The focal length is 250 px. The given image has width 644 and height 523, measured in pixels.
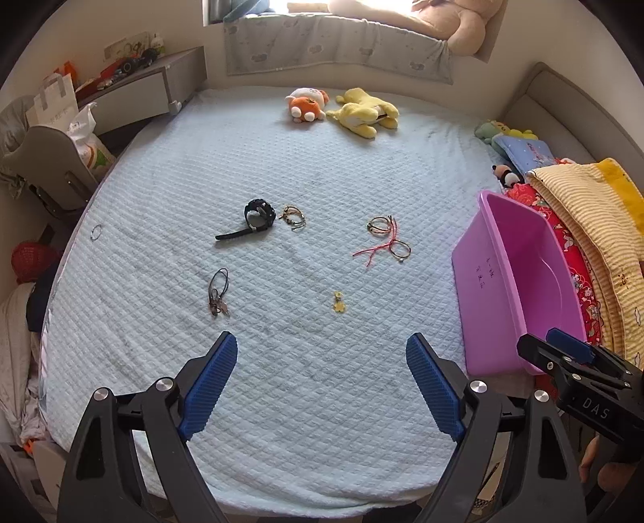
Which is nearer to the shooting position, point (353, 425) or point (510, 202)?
point (353, 425)

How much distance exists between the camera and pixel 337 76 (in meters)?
0.943

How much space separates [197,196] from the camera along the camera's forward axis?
0.545 meters

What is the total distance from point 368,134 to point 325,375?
736 mm

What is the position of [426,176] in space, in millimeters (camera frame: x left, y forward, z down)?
(-324, 683, -289)

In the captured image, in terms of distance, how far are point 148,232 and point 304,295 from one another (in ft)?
1.325

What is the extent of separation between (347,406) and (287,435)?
0.111m

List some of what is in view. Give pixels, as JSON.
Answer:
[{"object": "blown-out window", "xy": [393, 4]}]

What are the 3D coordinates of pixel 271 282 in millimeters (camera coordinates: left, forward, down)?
(96, 456, 25)

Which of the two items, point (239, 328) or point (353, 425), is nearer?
point (353, 425)

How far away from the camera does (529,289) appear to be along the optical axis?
0.452 metres

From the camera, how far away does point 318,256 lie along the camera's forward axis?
495 millimetres

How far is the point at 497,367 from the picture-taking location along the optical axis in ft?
1.025

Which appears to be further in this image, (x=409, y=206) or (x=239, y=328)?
(x=409, y=206)

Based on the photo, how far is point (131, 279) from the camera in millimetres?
421

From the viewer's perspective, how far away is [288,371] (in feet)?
1.241

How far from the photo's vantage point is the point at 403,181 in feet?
2.133

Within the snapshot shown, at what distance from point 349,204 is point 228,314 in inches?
14.54
